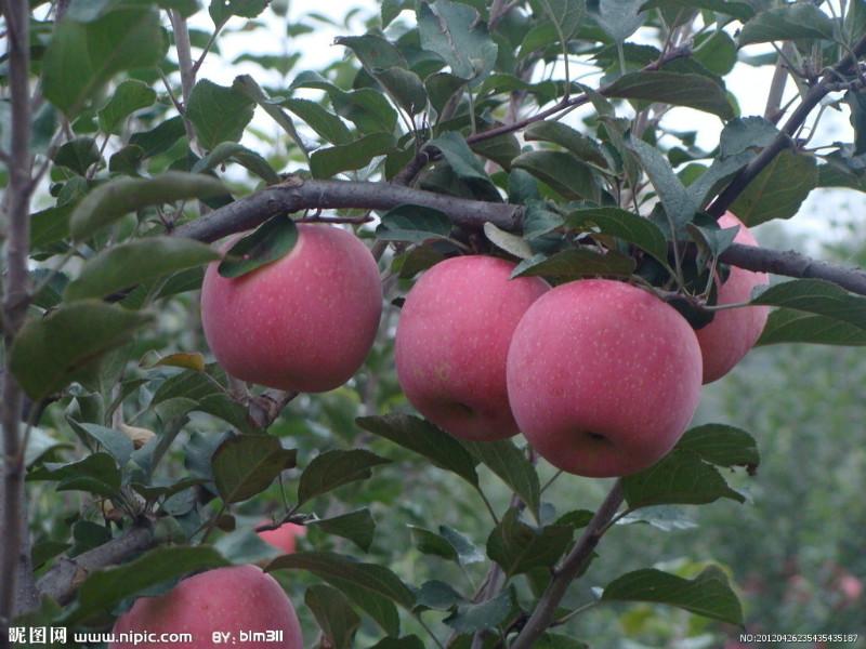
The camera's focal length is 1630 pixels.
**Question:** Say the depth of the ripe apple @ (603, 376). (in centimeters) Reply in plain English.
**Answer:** The ripe apple @ (603, 376) appears at a camera distance of 70.0 centimetres.

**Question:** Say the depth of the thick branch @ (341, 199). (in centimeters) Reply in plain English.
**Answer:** The thick branch @ (341, 199) appears at a camera distance of 76.4 centimetres.

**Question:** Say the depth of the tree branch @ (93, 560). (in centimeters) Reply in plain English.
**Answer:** The tree branch @ (93, 560) appears at a camera distance of 77.3 centimetres.

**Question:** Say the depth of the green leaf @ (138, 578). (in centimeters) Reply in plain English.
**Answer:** The green leaf @ (138, 578) appears at a camera distance of 65.7 centimetres.

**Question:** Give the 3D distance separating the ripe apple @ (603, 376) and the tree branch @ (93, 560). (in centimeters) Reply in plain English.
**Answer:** distance from the ripe apple @ (603, 376) to the tree branch @ (93, 560) is roughly 26.1 centimetres

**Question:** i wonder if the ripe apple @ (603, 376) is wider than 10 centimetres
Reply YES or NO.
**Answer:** NO

